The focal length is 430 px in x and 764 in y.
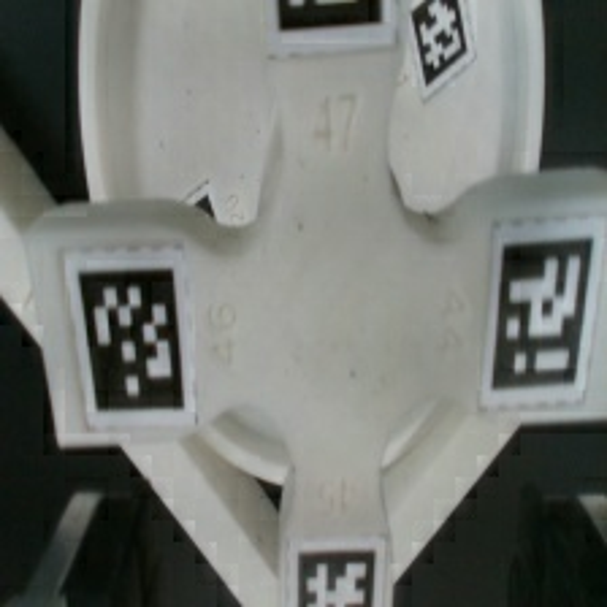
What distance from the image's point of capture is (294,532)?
0.345ft

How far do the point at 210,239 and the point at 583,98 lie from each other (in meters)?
0.194

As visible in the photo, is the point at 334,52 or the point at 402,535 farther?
the point at 402,535

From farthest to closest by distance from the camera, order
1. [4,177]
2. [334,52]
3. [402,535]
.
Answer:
1. [402,535]
2. [4,177]
3. [334,52]

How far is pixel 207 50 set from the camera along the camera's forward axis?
18.9 cm

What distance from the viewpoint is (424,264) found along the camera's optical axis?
3.58 inches

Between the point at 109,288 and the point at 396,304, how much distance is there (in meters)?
0.061

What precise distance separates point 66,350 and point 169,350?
2.2 cm

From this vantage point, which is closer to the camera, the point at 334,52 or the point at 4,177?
the point at 334,52

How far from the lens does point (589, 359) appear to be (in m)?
0.098

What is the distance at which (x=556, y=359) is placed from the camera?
0.320ft

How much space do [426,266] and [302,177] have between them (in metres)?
0.029

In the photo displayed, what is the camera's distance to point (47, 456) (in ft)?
0.764

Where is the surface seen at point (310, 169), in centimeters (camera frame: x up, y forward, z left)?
(1.5, 8.5, 0.0)

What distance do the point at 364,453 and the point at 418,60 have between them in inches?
4.98

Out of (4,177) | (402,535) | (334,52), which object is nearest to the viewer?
(334,52)

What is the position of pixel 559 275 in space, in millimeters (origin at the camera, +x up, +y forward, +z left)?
(3, 93, -54)

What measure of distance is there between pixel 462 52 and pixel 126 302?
0.523ft

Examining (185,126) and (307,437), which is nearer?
(307,437)

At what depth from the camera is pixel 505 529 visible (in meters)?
0.258

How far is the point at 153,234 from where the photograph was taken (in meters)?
0.088

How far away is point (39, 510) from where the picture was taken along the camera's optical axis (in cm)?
24.0

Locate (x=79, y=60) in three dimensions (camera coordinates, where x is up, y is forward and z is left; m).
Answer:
(0.055, 0.178, 0.094)
